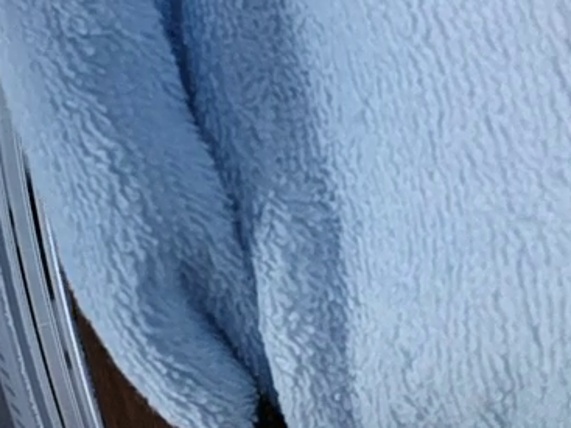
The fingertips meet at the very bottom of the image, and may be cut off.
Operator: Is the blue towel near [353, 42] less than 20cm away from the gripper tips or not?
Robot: Yes
